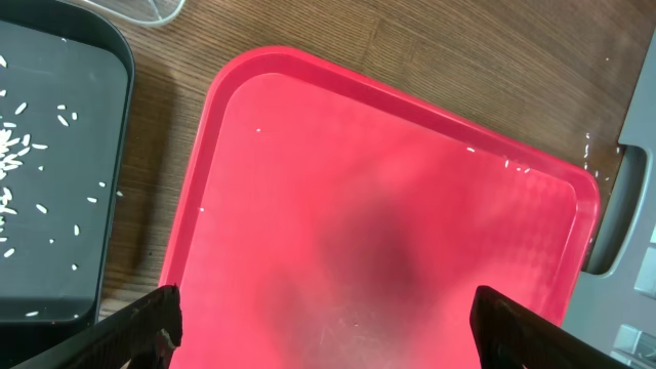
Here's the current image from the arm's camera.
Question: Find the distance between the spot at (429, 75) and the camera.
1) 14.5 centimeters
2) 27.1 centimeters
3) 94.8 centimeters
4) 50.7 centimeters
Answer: 2) 27.1 centimeters

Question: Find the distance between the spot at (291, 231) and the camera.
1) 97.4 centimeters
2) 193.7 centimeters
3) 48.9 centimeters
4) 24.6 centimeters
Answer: 4) 24.6 centimeters

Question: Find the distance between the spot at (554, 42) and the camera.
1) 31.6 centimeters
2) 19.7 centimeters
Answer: 1) 31.6 centimeters

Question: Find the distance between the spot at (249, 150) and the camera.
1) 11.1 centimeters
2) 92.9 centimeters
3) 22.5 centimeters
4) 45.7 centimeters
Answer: 3) 22.5 centimeters

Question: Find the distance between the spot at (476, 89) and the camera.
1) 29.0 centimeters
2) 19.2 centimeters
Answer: 1) 29.0 centimeters

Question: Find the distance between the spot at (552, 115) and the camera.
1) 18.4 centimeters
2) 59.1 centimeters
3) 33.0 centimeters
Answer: 3) 33.0 centimeters

